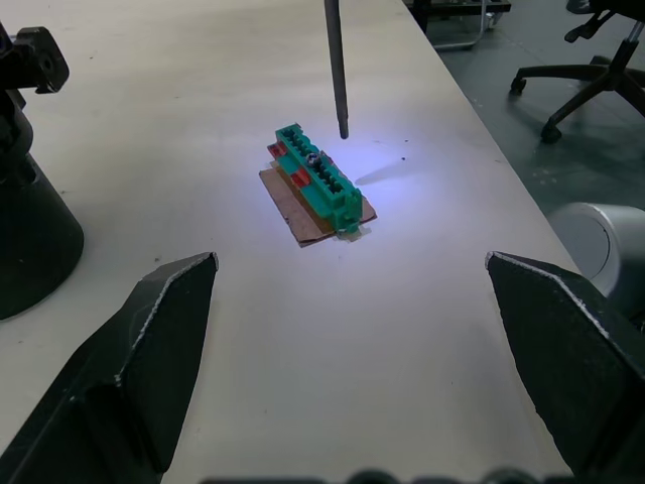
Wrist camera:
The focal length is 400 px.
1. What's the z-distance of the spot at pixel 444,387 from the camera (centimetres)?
9.6 cm, roughly.
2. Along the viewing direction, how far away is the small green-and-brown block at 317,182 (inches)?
5.1 in from the camera.
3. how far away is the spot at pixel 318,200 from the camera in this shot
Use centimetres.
Depth: 13.1 cm.
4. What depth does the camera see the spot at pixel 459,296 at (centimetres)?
The spot at pixel 459,296 sits about 11.3 cm away.
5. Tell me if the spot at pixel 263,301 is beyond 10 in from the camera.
no
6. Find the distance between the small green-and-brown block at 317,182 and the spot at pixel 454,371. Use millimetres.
The distance is about 69 mm.
